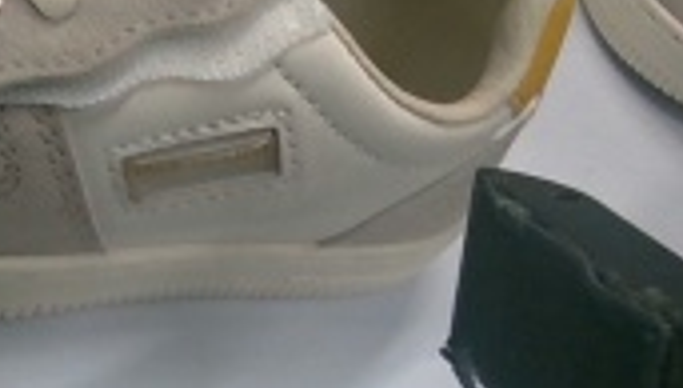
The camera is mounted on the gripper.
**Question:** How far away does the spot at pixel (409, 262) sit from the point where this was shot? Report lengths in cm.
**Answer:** 17.6 cm.

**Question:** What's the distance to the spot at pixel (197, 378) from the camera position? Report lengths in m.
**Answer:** The camera is 0.160 m from the spot at pixel (197, 378).

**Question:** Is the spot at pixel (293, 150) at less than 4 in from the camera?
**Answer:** No

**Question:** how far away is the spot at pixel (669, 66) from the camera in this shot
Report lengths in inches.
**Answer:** About 11.3 in.

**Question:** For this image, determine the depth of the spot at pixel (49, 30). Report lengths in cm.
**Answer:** Maybe 12.0 cm.

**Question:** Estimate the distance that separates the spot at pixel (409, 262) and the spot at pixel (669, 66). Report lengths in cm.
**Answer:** 14.7 cm

